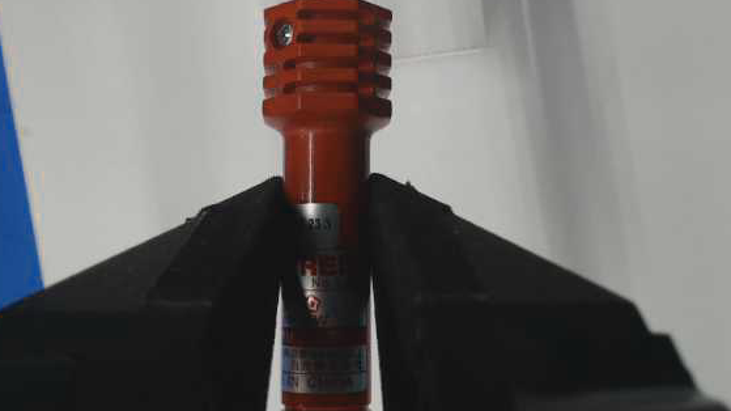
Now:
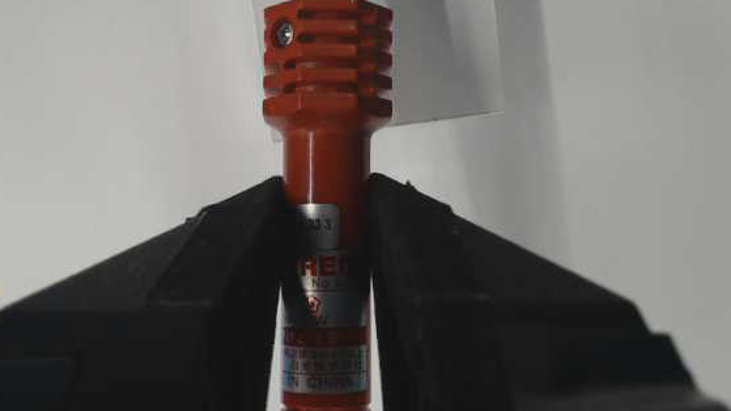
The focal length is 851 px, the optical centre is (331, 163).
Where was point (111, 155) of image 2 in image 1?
[146, 95]
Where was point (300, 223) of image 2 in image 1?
moved
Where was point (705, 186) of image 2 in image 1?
[660, 119]
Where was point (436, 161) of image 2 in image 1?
[427, 99]
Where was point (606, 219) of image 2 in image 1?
[575, 149]
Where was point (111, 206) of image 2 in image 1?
[145, 140]
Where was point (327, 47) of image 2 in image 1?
moved
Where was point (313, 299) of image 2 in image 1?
moved
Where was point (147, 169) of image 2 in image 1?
[176, 108]
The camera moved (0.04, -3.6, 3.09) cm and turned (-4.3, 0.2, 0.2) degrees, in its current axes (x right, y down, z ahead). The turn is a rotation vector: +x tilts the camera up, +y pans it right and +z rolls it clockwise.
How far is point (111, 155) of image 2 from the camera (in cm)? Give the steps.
Same point in image 1: (146, 95)
Lens distortion: small
Corrected for the turn = (146, 95) rotated by (4.3, -0.2, -0.2) degrees = (141, 31)
Parallax in y = 31 - 155 = -124 px
Pixels from centre = 31 - 163 = -132 px
Depth = (focal length · move down - pixels from centre · move ahead) / parallax = (851 · (-3.6) - (-132) · 3.09) / (-124) = (-3063.6 - (-407.88)) / (-124) = -2655.72 / (-124) = 21.4 cm
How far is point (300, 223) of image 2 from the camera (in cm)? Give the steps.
Same point in image 1: it moved, so can't triangulate
Estimated depth ≈ 15.3 cm
